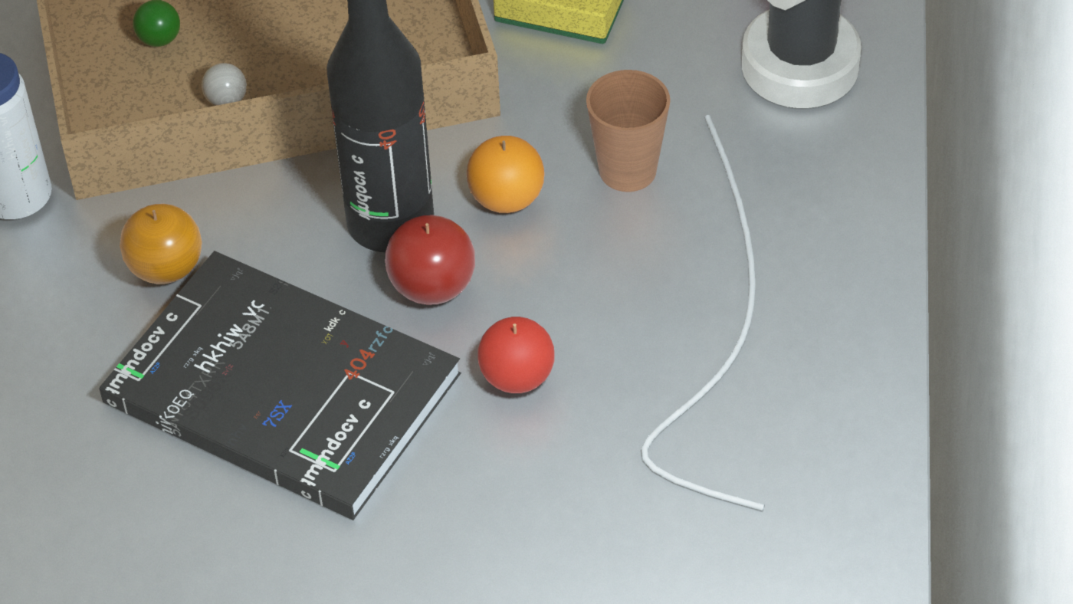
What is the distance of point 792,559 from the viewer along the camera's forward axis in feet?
6.23

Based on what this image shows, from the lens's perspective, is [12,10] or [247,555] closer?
[247,555]

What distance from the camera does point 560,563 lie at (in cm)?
190.1

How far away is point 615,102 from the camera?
212.8 cm

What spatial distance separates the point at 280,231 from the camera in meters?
2.12

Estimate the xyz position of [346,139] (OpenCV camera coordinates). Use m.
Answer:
(-0.155, -0.132, 2.009)

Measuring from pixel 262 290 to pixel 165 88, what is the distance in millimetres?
274

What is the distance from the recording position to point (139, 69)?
2.25 metres

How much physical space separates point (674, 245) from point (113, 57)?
1.819ft

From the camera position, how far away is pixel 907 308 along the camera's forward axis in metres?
2.05

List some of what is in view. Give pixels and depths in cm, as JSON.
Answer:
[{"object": "ball", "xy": [224, 84], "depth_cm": 218.3}, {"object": "cup", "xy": [628, 126], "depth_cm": 215.0}]

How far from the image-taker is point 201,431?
1.97 m

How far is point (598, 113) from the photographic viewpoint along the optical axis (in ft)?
6.96

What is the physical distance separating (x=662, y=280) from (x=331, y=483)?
1.126 feet

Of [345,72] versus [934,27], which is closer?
[345,72]

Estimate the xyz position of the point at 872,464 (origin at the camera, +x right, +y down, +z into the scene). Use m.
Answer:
(0.266, 0.128, 1.953)

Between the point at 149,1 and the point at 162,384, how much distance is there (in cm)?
42.4

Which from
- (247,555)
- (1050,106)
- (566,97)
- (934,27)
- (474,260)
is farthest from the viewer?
(934,27)
